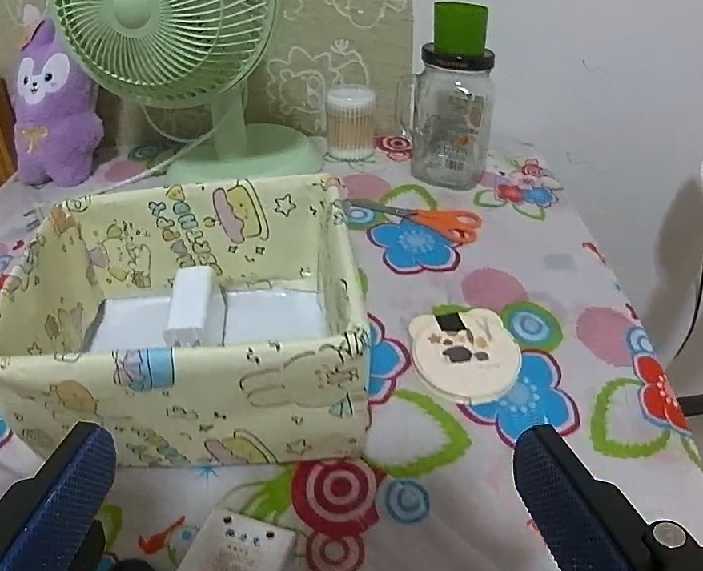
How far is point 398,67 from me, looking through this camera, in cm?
56.8
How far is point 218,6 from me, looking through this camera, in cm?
31.9
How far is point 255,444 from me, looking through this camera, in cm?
23.8
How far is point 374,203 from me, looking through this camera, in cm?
47.9
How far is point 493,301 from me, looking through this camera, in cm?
36.9
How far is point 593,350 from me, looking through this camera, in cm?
33.1
